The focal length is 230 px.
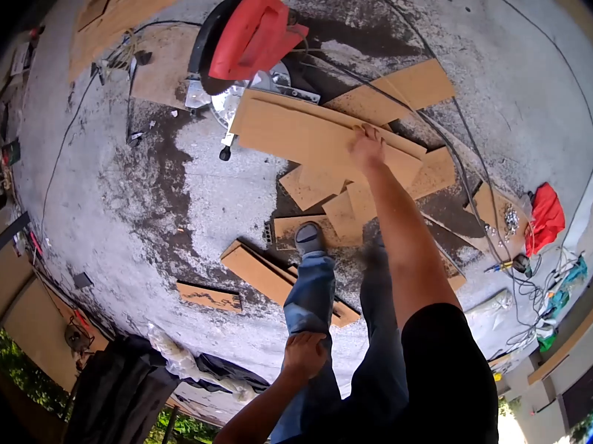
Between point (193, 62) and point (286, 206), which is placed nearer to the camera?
point (193, 62)

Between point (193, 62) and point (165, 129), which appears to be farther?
point (165, 129)

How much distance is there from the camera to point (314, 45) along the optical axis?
0.610 metres

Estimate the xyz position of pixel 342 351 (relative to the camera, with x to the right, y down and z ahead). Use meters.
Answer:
(0.308, 0.907, 1.397)

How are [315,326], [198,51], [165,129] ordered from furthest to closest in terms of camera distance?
[165,129] → [315,326] → [198,51]

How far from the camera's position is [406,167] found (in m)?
0.650

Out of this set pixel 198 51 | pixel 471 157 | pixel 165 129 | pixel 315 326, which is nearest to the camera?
pixel 198 51

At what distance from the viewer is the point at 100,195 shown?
3.428 feet

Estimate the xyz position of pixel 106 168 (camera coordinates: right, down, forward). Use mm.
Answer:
(-1094, -303, 945)

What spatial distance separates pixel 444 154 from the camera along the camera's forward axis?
0.661m

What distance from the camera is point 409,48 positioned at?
1.812 feet

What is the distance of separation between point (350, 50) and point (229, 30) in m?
0.545

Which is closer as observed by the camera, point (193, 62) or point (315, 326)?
point (193, 62)

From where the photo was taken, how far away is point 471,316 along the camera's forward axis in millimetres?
1094

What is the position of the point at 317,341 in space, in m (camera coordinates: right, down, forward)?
(0.051, 0.308, 0.536)

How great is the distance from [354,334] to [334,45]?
149.8cm

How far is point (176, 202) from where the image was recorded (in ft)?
3.186

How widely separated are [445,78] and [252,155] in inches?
30.48

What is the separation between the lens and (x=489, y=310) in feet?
3.397

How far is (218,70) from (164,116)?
713mm

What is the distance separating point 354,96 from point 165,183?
0.873 metres

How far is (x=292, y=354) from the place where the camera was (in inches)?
20.45

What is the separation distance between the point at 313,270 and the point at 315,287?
0.084 m
